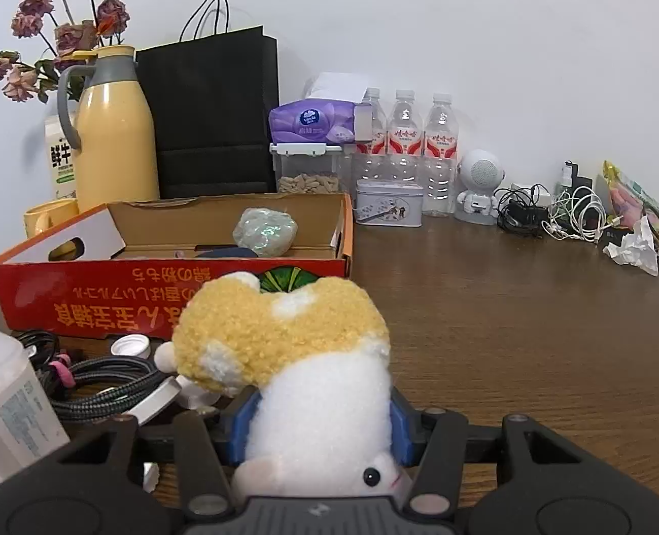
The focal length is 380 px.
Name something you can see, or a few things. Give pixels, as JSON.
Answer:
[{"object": "white plastic bottle", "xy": [0, 405]}]

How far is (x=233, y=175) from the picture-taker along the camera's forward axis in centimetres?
59.3

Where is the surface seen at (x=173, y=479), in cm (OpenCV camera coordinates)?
(-7.3, 9.8, 14.5)

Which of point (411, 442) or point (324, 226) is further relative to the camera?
point (324, 226)

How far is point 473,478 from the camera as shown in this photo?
15.0cm

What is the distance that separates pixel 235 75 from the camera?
0.534 metres

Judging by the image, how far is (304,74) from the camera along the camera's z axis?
24.71 inches

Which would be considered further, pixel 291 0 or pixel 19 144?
pixel 19 144

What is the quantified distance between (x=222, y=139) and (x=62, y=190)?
1.036 ft

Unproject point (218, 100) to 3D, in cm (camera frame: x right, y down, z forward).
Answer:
(-17.6, -27.5, 55.4)

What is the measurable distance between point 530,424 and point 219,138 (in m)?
0.601

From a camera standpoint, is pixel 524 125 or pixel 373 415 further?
pixel 524 125

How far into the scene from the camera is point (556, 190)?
0.636m

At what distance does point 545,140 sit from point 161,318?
71.8 cm

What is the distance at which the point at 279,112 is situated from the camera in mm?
543

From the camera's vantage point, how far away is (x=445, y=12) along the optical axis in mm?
559

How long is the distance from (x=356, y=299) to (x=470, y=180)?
553 millimetres

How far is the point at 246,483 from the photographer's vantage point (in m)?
0.085
